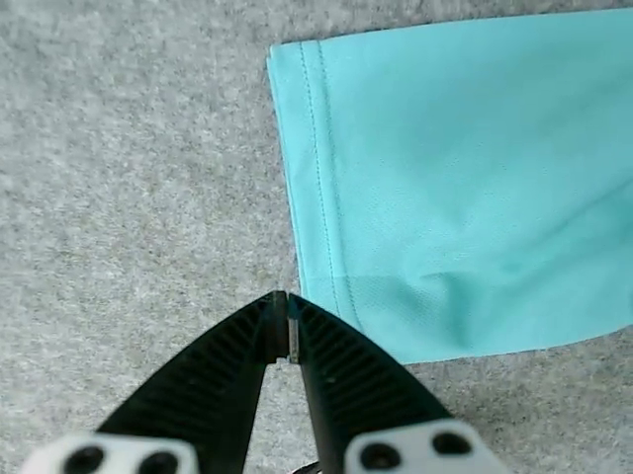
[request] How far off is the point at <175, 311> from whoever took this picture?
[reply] Approximately 8.8 in.
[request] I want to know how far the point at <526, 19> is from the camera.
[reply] Its depth is about 6.6 in.
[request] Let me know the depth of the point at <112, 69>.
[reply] It's roughly 7.1 in from the lens.
